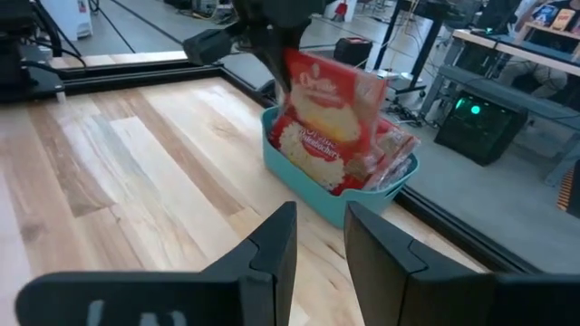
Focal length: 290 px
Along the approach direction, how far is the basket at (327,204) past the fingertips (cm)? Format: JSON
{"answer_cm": 22.3}

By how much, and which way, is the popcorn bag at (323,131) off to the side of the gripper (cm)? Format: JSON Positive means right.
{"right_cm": 2.3}

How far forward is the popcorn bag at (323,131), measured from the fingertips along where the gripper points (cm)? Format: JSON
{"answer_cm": 24.3}

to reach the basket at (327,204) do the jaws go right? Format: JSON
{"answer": true}

